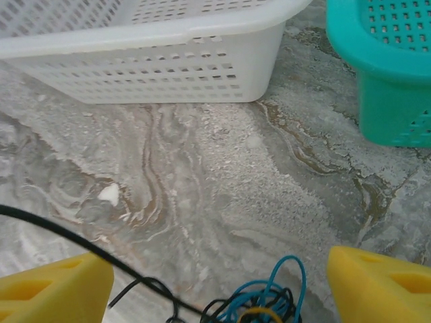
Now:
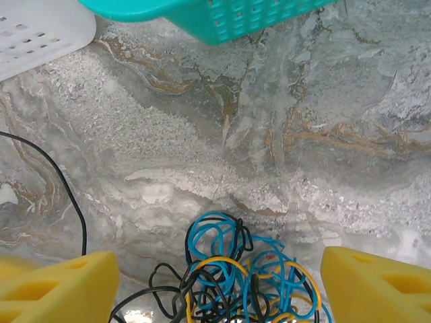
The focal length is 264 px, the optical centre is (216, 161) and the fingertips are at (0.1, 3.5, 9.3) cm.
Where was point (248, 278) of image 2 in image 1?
out of view
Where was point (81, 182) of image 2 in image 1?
[185, 214]
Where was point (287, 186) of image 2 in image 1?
out of view
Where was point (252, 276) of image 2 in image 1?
out of view
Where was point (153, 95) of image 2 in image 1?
[294, 165]
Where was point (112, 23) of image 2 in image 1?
[277, 94]
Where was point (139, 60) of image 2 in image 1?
[291, 130]
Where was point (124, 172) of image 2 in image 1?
[232, 224]
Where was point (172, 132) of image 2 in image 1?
[300, 208]
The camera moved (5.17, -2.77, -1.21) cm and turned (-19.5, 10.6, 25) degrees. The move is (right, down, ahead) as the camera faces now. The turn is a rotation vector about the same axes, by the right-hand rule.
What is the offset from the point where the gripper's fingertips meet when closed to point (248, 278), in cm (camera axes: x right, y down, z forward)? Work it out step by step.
Same point in image 1: out of view, so can't triangulate
Estimated depth ≈ 16.4 cm
Right of the camera = (x - centre x) * depth / focal length = (248 - 216) * 16.4 / 264 = 2.0 cm
Down from the camera = (y - centre y) * depth / focal length = (278 - 161) * 16.4 / 264 = 7.3 cm
From the fingertips = (right, down, depth) - fingertips = (2.0, 7.3, 16.4) - (0.1, 3.5, 9.3) = (1.9, 3.8, 7.1) cm
Between the fingers? no
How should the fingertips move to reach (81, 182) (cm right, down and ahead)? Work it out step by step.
Same point in image 1: (185, 214)
Lens distortion: small
Without the rotation = (185, 214) rotated by (19.5, -10.6, -25) degrees = (143, 145)
Disparity in x = 143 - 81 = 62 px
Pixels from centre = 143 - 216 = -73 px
Depth = (focal length * move right - pixels from centre * move ahead) / disparity = (264 * 5.17 - (-73) * (-1.21)) / 62 = (1364.88 - 88.33) / 62 = 1276.55 / 62 = 20.6 cm
Right of the camera = (x - centre x) * depth / focal length = (81 - 216) * 20.6 / 264 = -10.5 cm
Down from the camera = (y - centre y) * depth / focal length = (182 - 161) * 20.6 / 264 = 1.6 cm
From the fingertips = (right, down, depth) - fingertips = (-10.5, 1.6, 20.6) - (0.1, 3.5, 9.3) = (-10.6, -1.9, 11.3) cm
Between the fingers? no
